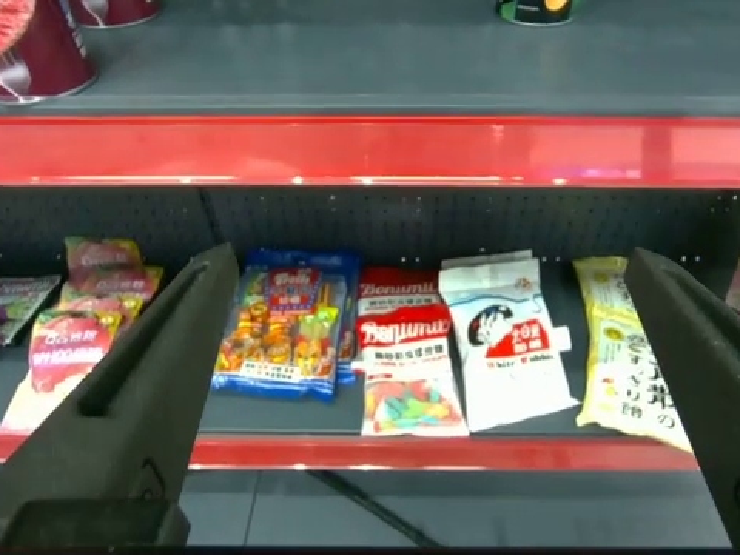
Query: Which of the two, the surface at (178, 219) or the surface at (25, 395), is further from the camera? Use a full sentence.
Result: Ranking the surface at (178, 219) and the surface at (25, 395) by depth, the farther comes out as the surface at (178, 219).
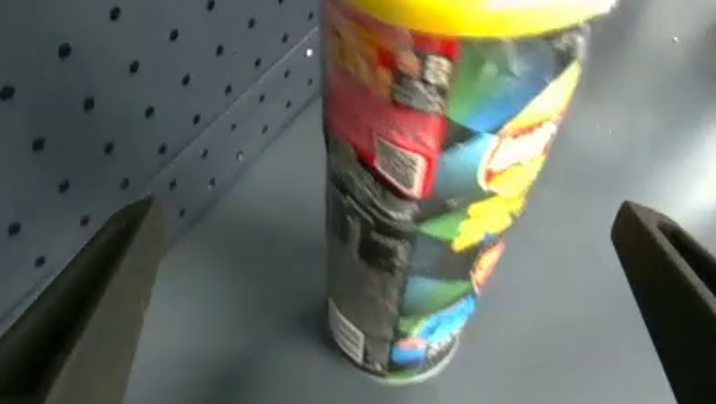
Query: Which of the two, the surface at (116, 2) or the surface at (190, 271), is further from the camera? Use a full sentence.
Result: Ranking the surface at (116, 2) and the surface at (190, 271) by depth, the farther comes out as the surface at (190, 271).
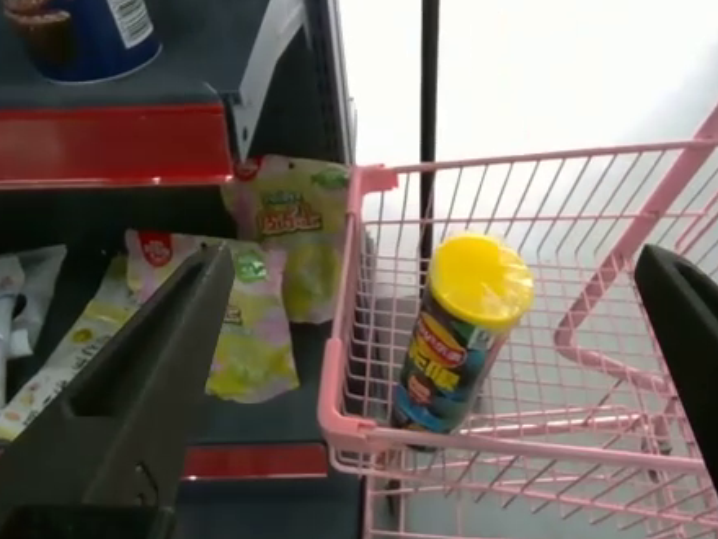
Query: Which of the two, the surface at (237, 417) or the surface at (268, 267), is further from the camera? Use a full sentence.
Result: Ranking the surface at (237, 417) and the surface at (268, 267) by depth, the farther comes out as the surface at (237, 417).
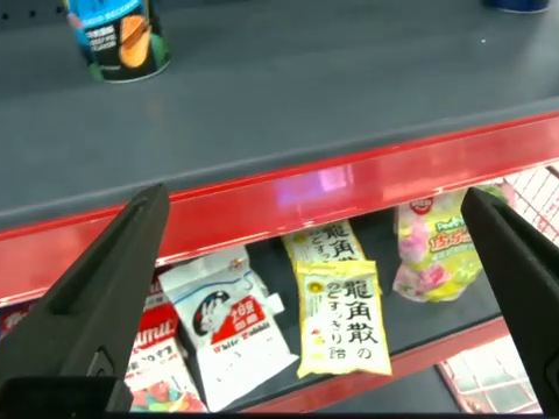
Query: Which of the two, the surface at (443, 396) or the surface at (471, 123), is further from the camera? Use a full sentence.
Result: Ranking the surface at (443, 396) and the surface at (471, 123) by depth, the farther comes out as the surface at (443, 396).
